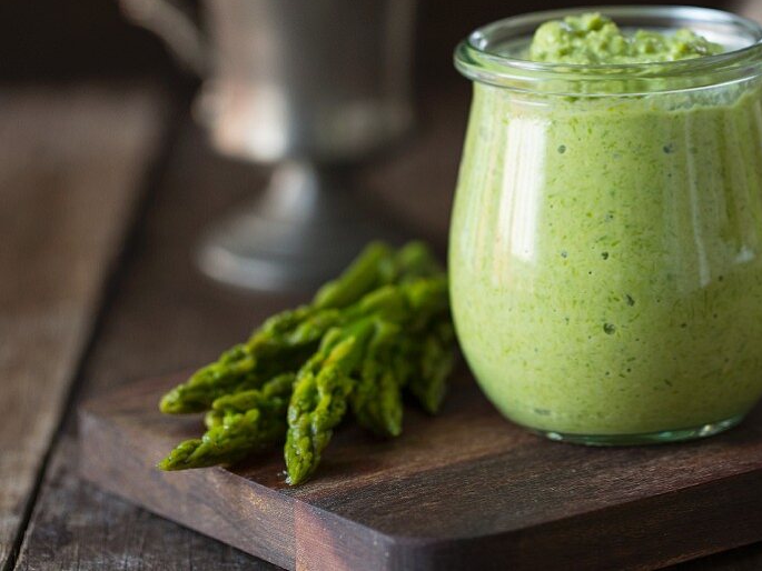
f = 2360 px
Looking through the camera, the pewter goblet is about 23.8 inches away.
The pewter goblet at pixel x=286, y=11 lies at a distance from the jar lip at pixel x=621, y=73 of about 6.8 inches.
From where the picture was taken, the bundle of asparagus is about 19.1 inches away.
